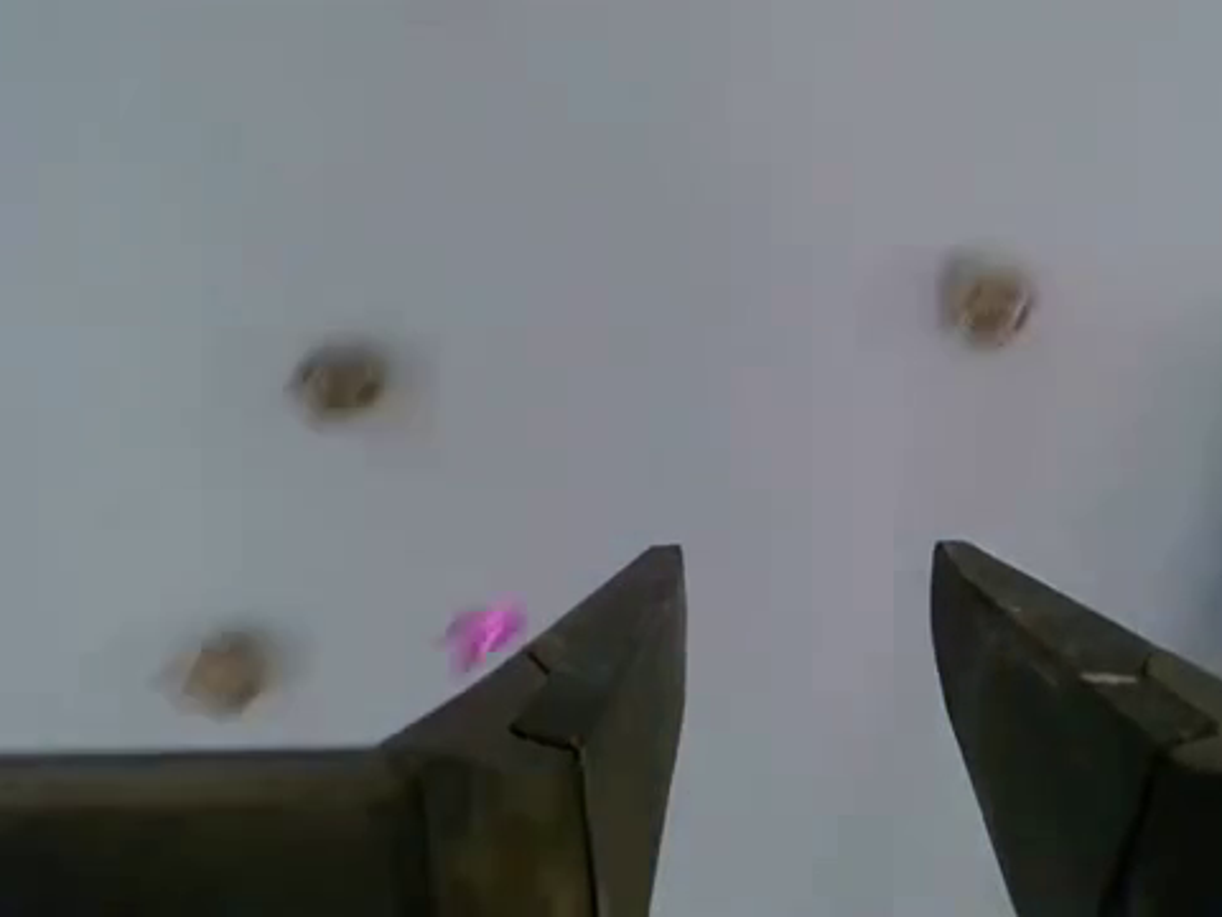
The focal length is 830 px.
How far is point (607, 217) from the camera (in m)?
0.21
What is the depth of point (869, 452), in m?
0.24
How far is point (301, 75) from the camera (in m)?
0.20
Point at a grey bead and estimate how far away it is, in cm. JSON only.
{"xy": [339, 383], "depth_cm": 21.8}
